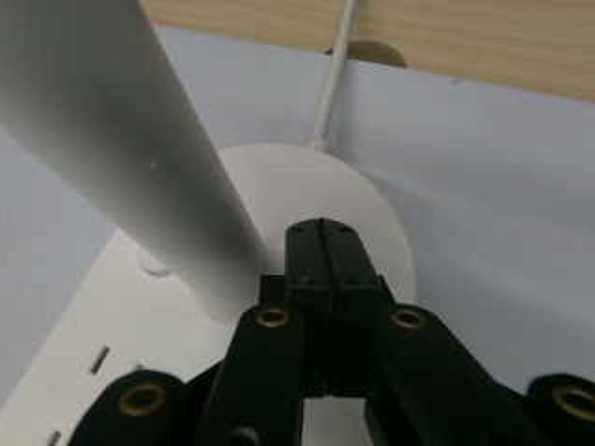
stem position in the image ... (88, 119)
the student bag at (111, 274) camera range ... Can't see any student bag
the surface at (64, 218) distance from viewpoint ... 6.9 in
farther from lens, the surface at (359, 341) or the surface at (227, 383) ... The surface at (359, 341)
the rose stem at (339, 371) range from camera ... Rose stem not visible
